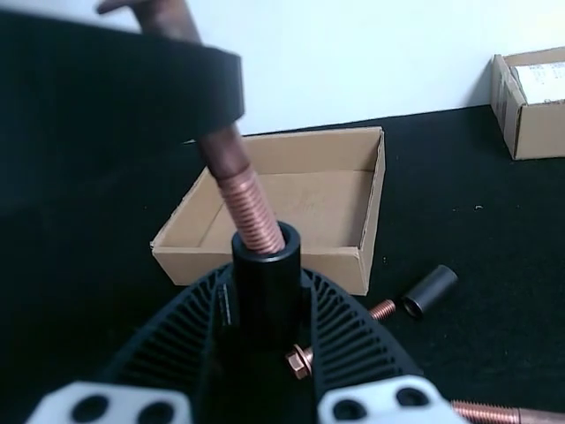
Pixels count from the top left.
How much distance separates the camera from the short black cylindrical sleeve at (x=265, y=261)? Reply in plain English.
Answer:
The distance between the lens and the short black cylindrical sleeve at (x=265, y=261) is 0.107 m.
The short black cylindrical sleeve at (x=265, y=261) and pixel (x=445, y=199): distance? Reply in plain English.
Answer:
The short black cylindrical sleeve at (x=265, y=261) and pixel (x=445, y=199) sit about 0.254 m from each other.
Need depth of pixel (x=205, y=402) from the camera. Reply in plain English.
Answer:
From where the picture was taken, pixel (x=205, y=402) is about 0.083 m away.
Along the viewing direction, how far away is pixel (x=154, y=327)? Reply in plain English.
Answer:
Seen from the camera, pixel (x=154, y=327) lies at a depth of 0.095 m.
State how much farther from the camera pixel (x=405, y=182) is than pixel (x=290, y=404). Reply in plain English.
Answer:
Measured from the camera, pixel (x=405, y=182) sits behind pixel (x=290, y=404) by 0.120 m.
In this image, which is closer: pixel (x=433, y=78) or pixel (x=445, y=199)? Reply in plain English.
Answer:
Of pixel (x=433, y=78) and pixel (x=445, y=199), the one in front from the camera's view is pixel (x=445, y=199).
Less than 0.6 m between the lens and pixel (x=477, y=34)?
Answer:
Yes
